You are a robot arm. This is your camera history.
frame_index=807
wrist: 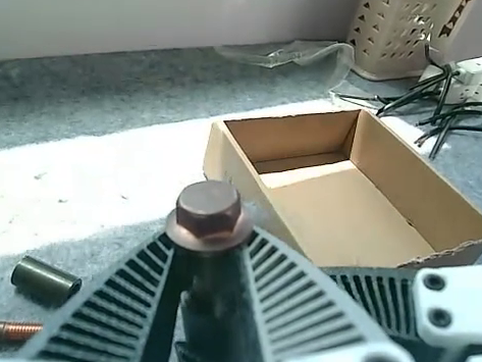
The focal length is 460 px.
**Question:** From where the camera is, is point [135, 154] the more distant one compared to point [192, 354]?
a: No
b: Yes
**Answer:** b: Yes

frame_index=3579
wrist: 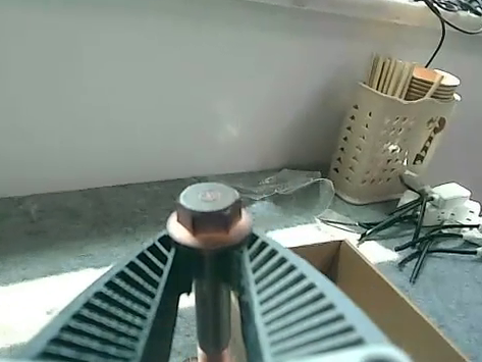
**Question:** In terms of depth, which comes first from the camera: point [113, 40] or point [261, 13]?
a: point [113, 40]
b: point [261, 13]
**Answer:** a: point [113, 40]

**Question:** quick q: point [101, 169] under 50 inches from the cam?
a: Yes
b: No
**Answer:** a: Yes

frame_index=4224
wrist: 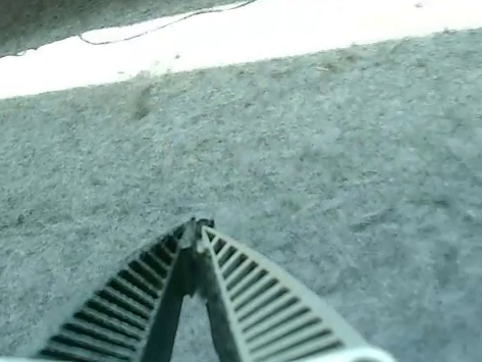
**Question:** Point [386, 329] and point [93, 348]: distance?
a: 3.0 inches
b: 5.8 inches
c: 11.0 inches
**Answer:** b: 5.8 inches

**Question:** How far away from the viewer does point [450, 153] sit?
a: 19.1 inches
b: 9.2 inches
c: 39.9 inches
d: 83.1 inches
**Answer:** b: 9.2 inches

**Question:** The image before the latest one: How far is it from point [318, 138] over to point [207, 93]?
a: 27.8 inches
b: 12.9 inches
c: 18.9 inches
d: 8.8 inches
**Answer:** d: 8.8 inches

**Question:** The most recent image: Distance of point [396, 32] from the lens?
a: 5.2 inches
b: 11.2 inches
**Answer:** b: 11.2 inches

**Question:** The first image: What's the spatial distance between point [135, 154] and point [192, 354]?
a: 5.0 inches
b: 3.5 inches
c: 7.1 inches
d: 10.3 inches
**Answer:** d: 10.3 inches

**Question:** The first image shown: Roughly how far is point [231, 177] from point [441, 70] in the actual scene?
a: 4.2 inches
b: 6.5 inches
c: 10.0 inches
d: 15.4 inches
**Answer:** d: 15.4 inches

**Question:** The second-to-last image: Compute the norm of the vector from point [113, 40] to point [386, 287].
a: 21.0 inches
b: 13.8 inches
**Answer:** b: 13.8 inches

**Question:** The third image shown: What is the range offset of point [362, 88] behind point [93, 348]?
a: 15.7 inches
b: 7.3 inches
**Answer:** b: 7.3 inches

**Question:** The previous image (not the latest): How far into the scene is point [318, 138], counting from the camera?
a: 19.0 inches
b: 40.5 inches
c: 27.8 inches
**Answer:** c: 27.8 inches

